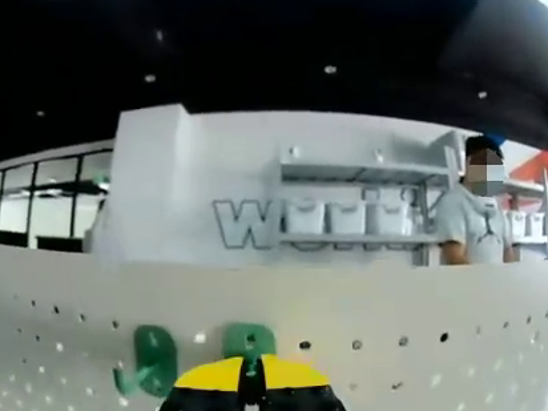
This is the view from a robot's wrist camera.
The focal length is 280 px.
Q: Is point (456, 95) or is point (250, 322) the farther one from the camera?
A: point (456, 95)
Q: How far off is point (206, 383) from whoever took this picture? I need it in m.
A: 0.08
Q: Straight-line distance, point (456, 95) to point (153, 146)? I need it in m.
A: 3.12
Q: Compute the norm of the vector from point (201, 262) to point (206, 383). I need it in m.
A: 2.66
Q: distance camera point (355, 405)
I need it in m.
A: 0.12
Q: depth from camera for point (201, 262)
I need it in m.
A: 2.60
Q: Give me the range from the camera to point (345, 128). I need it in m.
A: 2.75
